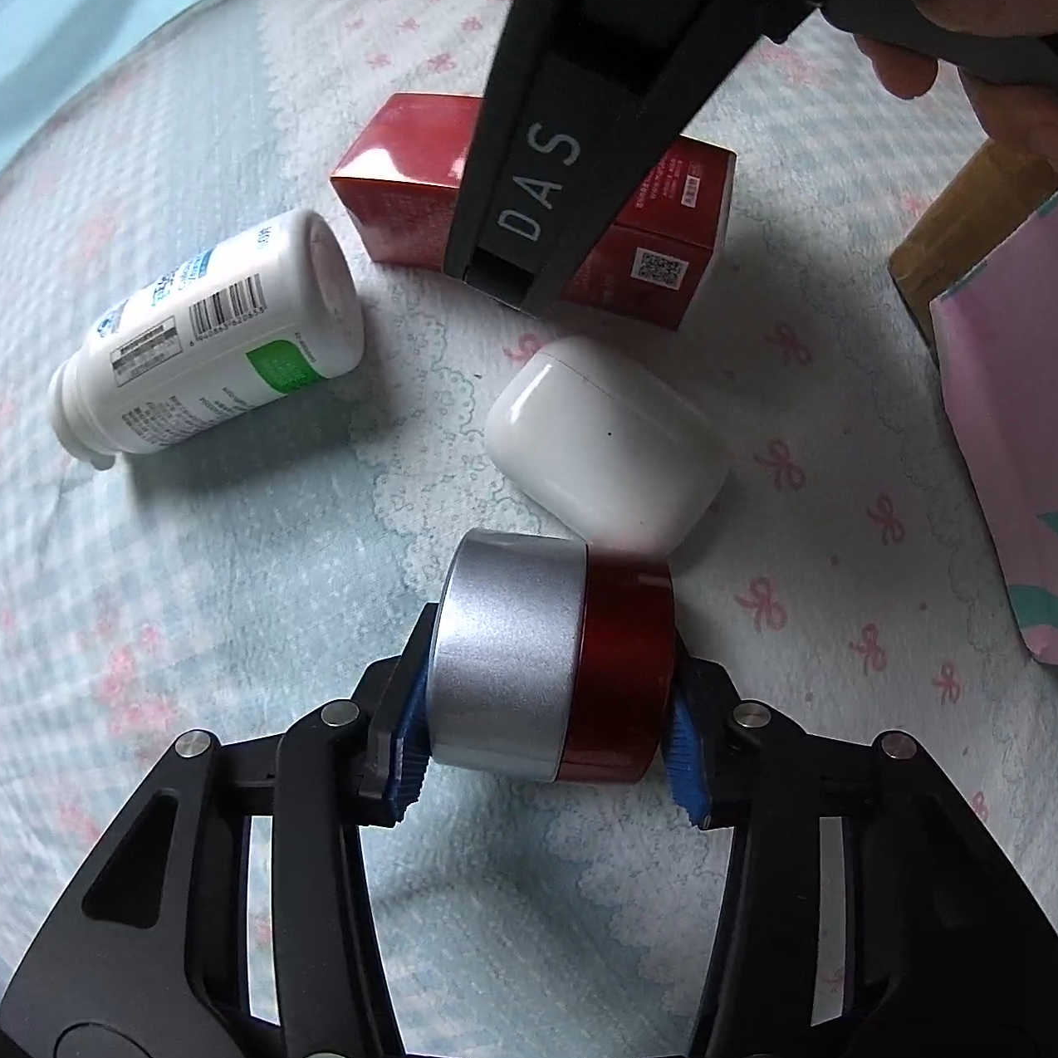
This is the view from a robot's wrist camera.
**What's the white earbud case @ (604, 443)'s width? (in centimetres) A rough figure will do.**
Somewhere near 6 cm.

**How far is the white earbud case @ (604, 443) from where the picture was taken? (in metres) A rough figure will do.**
Estimated at 0.12 m.

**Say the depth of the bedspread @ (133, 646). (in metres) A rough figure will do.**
0.13 m from the camera.

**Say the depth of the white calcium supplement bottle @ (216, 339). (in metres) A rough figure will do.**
That's 0.11 m.

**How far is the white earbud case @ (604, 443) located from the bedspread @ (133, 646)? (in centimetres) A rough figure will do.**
Estimated: 17 cm.

